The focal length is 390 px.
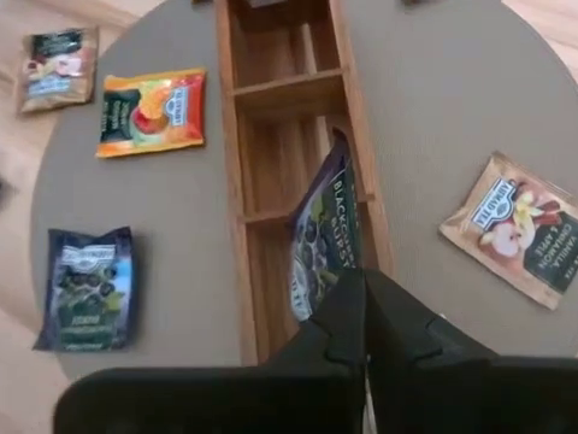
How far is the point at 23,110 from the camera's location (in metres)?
0.316

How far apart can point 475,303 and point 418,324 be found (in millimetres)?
165

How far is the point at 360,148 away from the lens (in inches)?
7.83

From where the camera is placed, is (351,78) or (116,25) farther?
(116,25)

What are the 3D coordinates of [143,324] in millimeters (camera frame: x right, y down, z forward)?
(-88, 66, 246)

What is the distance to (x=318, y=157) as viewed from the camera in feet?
0.812

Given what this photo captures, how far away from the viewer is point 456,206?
0.754ft

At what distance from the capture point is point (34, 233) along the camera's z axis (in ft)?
0.926

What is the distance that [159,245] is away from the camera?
26.1 centimetres

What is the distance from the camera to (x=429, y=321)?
0.232ft

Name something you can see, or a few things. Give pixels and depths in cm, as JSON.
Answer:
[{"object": "dark blue-black tea sachet", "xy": [325, 229], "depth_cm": 12.7}]

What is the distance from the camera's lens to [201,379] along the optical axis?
1.39 inches

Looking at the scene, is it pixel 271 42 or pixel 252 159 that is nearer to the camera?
pixel 252 159

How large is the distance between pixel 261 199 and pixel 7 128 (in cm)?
21.7

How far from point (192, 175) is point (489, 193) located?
19.1cm

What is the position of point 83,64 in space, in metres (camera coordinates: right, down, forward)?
(-0.159, -0.119, 0.319)

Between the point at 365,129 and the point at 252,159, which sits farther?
the point at 252,159

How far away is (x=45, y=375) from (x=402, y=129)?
0.271m
